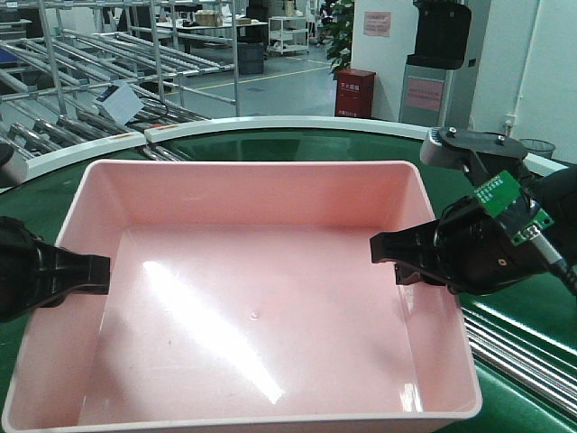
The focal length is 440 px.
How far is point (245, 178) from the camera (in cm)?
44.8
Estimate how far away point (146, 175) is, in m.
0.438
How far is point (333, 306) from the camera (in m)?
0.451
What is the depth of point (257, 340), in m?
0.427
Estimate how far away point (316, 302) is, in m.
0.452
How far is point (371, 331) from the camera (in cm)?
43.5
